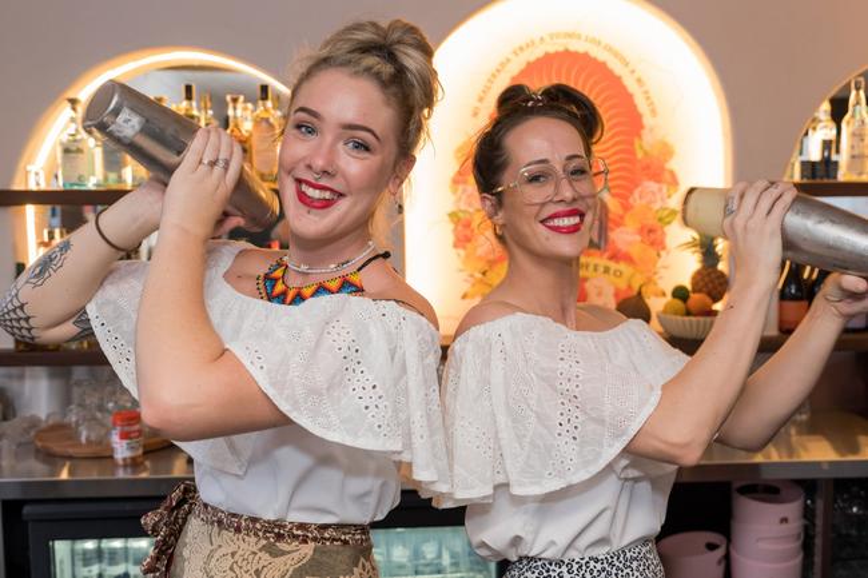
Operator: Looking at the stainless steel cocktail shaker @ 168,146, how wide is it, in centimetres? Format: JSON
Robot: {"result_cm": 8}
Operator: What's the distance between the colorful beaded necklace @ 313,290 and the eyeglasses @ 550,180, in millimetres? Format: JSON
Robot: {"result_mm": 369}
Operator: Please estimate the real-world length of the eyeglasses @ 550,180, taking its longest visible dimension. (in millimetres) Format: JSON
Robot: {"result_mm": 169}
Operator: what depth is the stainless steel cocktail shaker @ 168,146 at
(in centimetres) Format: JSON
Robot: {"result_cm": 173}
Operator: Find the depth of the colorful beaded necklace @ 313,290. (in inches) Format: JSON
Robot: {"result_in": 72}
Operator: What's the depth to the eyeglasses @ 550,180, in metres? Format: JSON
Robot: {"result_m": 1.92}
